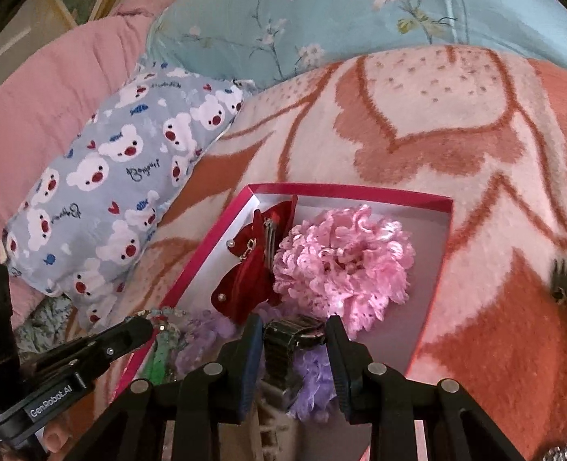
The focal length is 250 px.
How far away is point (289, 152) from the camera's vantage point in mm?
315

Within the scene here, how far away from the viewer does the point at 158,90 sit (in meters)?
0.366

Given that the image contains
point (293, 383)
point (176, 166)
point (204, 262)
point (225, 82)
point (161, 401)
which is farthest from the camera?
point (225, 82)

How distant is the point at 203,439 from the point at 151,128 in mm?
429

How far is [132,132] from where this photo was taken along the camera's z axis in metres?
0.334

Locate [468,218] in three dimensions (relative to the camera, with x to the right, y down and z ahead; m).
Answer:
(0.145, -0.014, 0.157)

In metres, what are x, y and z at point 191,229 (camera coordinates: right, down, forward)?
(-0.127, -0.003, 0.330)

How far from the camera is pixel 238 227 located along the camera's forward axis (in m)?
0.272

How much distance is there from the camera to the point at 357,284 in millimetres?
135

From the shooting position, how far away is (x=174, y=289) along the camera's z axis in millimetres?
230

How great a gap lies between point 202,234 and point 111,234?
0.155 m

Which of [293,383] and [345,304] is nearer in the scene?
[293,383]

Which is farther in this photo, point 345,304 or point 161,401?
point 345,304

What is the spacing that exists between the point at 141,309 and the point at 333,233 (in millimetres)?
261

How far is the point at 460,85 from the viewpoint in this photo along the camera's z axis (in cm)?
21.3

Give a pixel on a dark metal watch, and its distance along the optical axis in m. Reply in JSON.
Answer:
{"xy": [283, 344], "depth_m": 0.108}

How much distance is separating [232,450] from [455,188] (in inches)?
9.88

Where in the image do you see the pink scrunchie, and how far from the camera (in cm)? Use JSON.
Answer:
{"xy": [344, 271], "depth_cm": 14.4}

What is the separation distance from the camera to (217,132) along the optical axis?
1.488 ft
